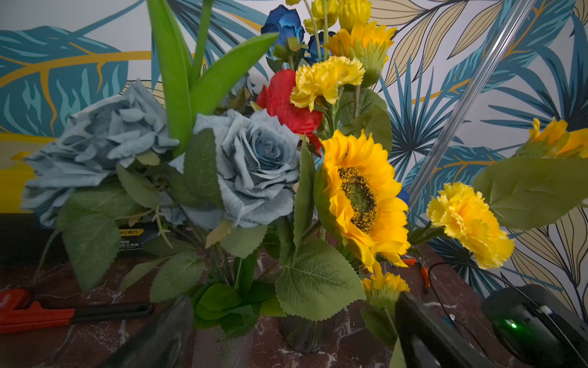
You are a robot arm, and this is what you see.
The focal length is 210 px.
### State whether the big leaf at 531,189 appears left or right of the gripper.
Right.

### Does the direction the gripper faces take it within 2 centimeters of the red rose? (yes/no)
No.

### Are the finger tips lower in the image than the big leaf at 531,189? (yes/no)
Yes.

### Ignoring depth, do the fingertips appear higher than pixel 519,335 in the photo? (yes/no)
Yes.

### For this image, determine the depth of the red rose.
21.2 centimeters.

